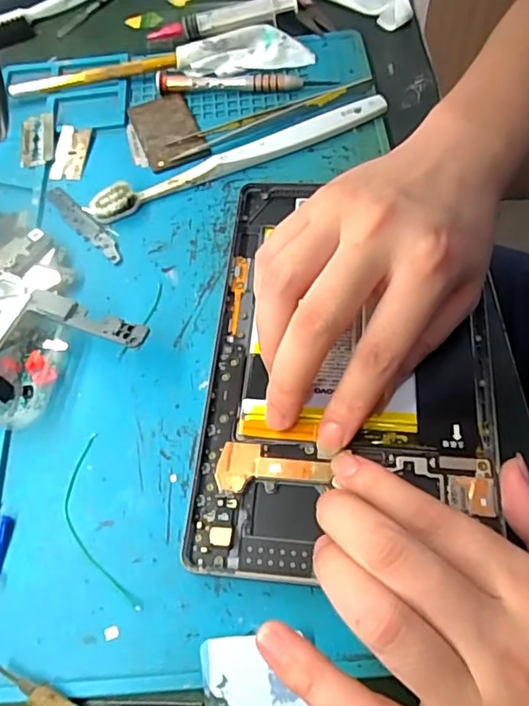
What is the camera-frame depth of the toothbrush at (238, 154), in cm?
32.2
